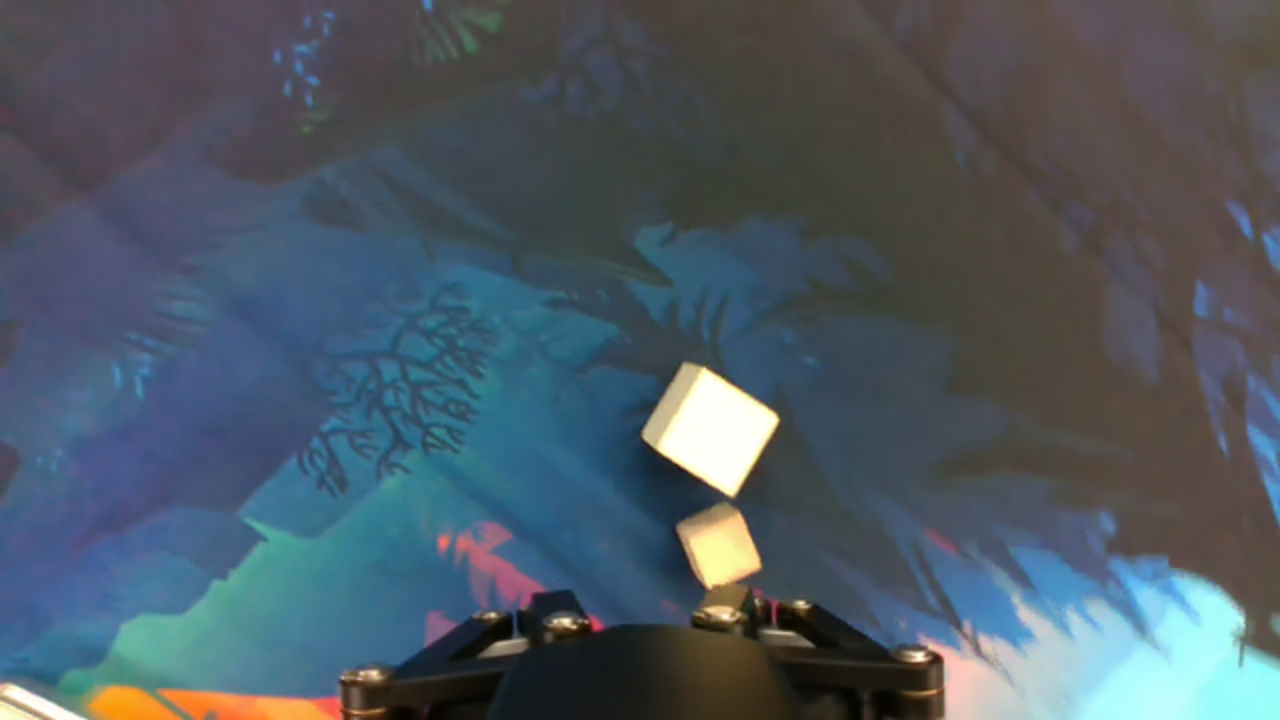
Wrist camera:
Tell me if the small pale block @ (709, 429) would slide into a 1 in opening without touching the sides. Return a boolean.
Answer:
false
